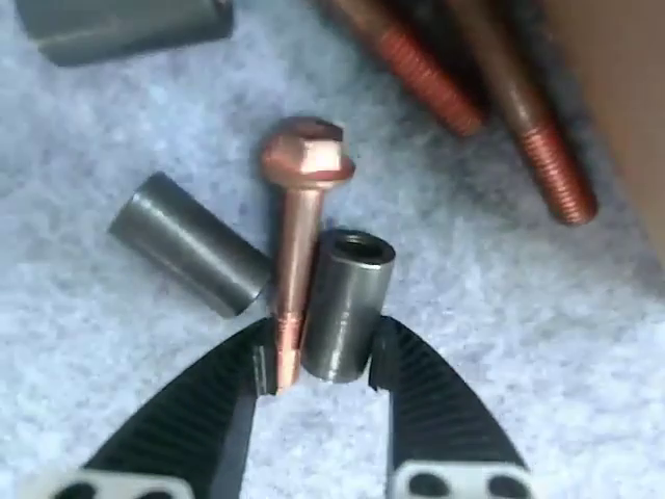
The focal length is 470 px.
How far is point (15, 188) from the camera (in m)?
0.123
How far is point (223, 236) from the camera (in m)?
0.126
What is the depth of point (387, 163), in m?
0.122
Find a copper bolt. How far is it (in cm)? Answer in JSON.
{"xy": [297, 239], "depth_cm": 12.4}
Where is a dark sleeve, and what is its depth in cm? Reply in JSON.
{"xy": [348, 308], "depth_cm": 12.3}
